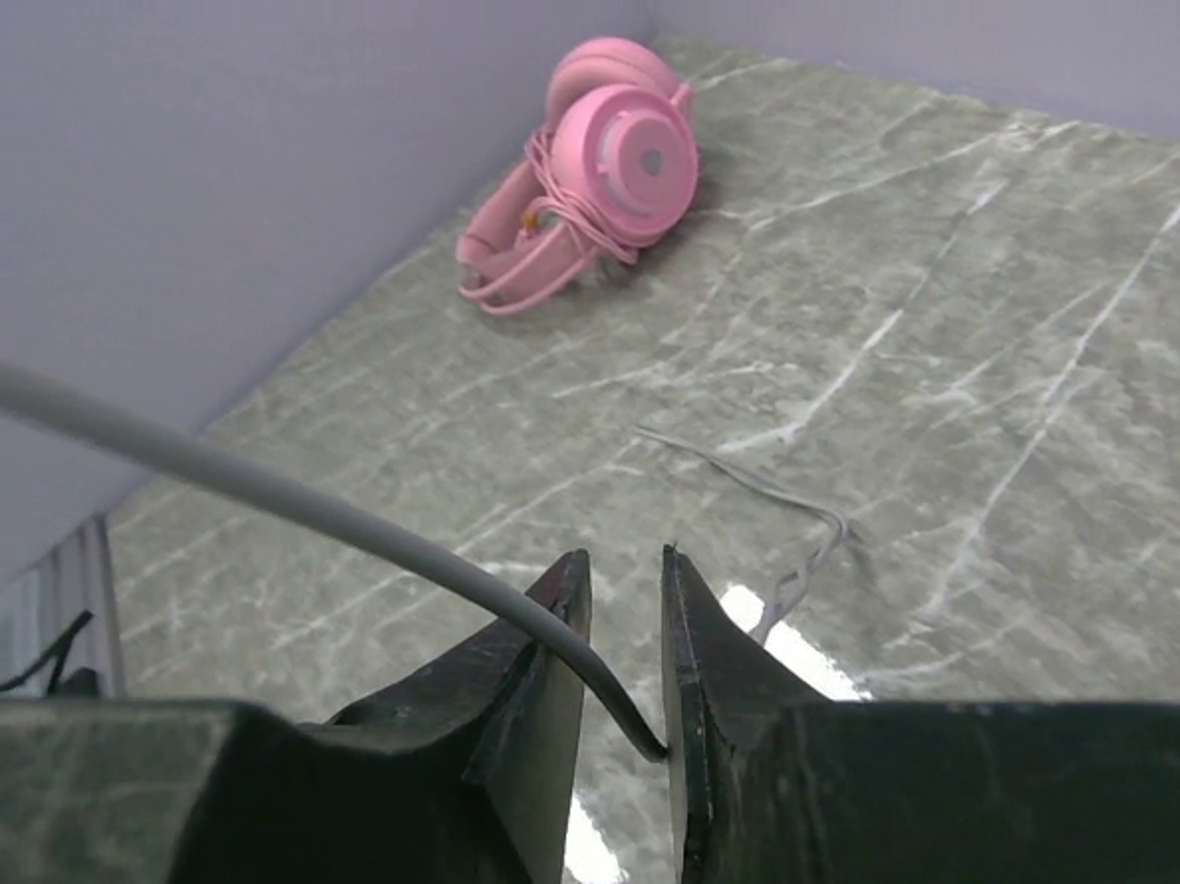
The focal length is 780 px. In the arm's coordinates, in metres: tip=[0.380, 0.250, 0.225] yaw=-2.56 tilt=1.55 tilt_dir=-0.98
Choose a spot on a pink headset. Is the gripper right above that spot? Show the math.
Pink headset: at (606, 177)
Going straight down, the gripper lands at: (873, 835)
Error right in the image ≈ -0.089 m
Error up in the image ≈ 0.395 m
Image right, in the arm's axes = (cos(yaw), sin(yaw)) = (cos(-2.56), sin(-2.56)) = (-0.836, -0.549)
Image up, in the arm's axes = (-sin(yaw), cos(yaw)) = (0.549, -0.836)
Move = error right × image right + error up × image up = -0.089 × (-0.836, -0.549) + 0.395 × (0.549, -0.836) = (0.291, -0.281) m
Goal = tip + move = (0.380, 0.250) + (0.291, -0.281) = (0.671, -0.031) m
Length of the move = √(0.291² + (-0.281)²) = 0.405 m
Lined up (within 0.02 m)? 0.405 ≥ 0.02, so no
